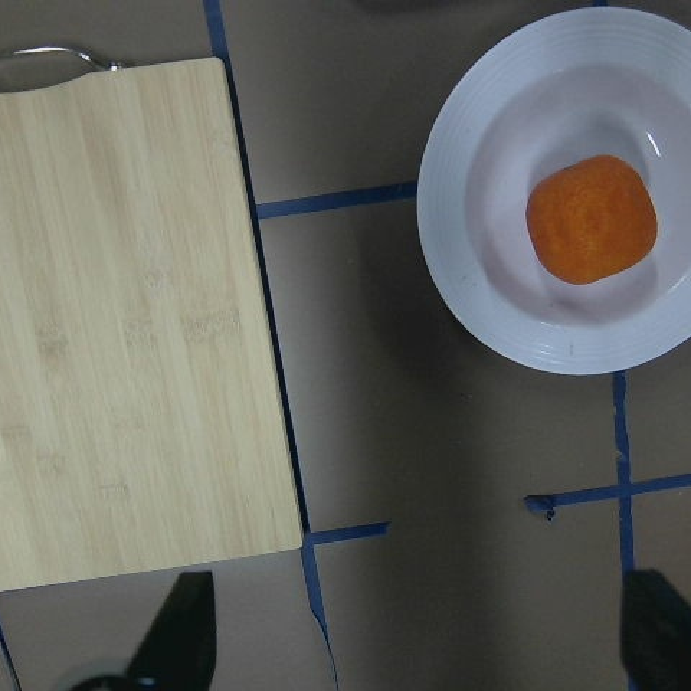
Where is the orange at (592, 222) relative to my fingertips, in my own frame? Answer in centimetres.
12.2 cm to the right, then 10.6 cm up, then 23.8 cm forward
In which lateral direction, left or right, does the white round plate at (589, 82) sit relative to the gripper?
right
How much more forward travel do the fingers need to be level with the white round plate at (589, 82)? Answer in centimetres.
~27.7 cm
on the wrist cam picture how far up or down is the white round plate at (589, 82) from where the fingers aim
Answer in centimetres.
19.5 cm up
